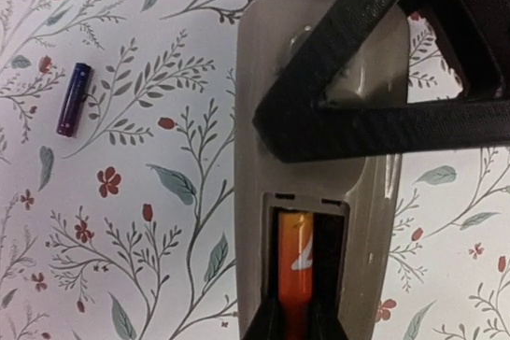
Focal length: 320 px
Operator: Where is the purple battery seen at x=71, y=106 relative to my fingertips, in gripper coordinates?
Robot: 12.8 cm left, 4.6 cm up and 8.5 cm forward
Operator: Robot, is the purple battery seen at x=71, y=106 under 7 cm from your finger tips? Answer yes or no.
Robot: no
